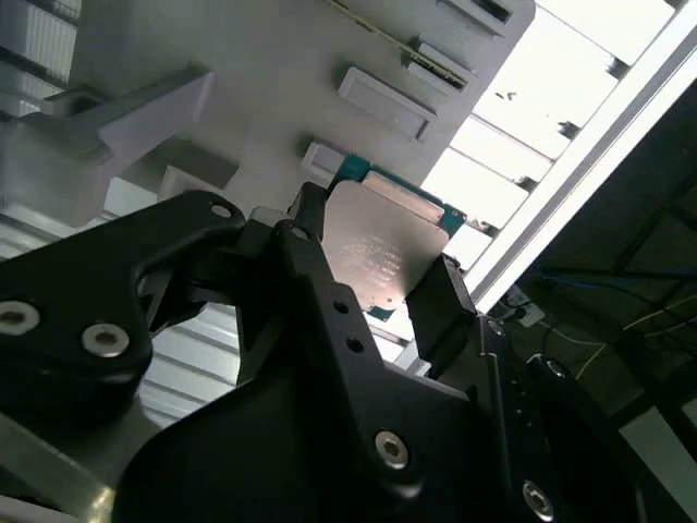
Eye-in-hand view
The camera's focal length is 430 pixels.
(1) closer one? the spot at pixel (628, 288) / the spot at pixel (537, 106)
Tell me briefly.
Solution: The spot at pixel (537, 106) is closest.
(2) closer one? the spot at pixel (57, 284) / the spot at pixel (668, 120)
Tell me briefly.
Solution: The spot at pixel (57, 284) is closest.
(3) closer one? the spot at pixel (159, 300) / the spot at pixel (564, 156)
Tell me briefly.
Solution: The spot at pixel (159, 300) is closest.
